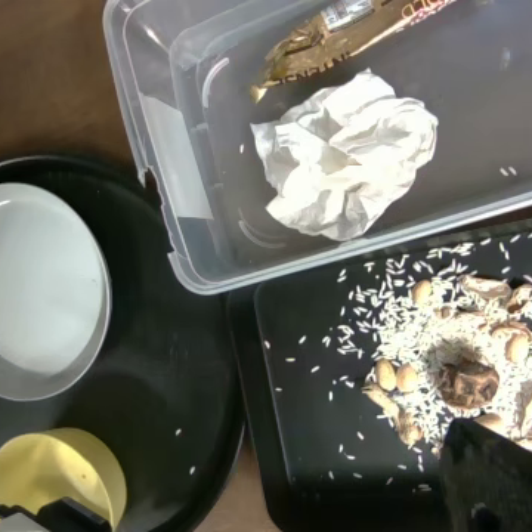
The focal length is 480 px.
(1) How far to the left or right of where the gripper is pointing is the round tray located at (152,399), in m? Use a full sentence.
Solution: The left/right displacement of the round tray located at (152,399) relative to the tool tip is 0.049 m to the left.
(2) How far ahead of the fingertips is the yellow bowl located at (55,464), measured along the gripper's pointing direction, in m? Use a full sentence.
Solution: To be level with the yellow bowl located at (55,464), the gripper must still advance 0.231 m.
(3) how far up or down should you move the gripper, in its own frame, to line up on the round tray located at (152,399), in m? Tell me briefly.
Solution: Move the gripper 0.194 m down.
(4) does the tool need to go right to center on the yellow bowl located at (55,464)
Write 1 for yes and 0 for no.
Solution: 0
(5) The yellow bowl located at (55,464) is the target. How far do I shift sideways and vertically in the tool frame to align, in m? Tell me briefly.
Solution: Go 0.135 m to the left and 0.257 m down.
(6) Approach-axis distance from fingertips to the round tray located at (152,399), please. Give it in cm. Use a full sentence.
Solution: The axial distance from the jaws to the round tray located at (152,399) is 24.1 cm.
